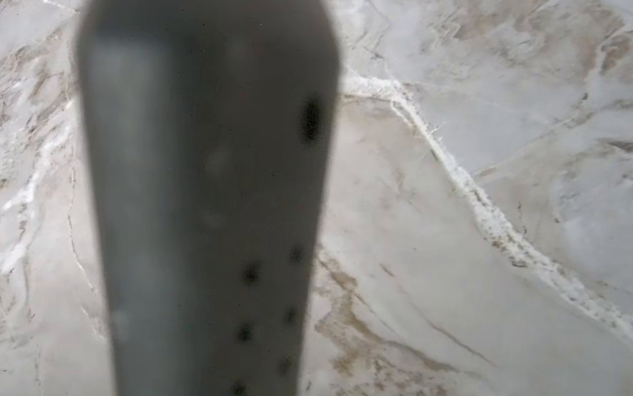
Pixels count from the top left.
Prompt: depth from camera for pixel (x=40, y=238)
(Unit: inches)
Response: 10.6 inches

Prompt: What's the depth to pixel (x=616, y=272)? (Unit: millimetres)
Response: 224 millimetres

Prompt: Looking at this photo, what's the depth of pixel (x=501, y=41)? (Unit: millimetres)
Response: 289 millimetres

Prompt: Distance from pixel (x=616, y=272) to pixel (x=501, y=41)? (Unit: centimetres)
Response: 12.6 centimetres

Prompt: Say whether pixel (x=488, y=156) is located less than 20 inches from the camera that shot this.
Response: yep

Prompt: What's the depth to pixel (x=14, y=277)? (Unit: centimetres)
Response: 25.7 centimetres

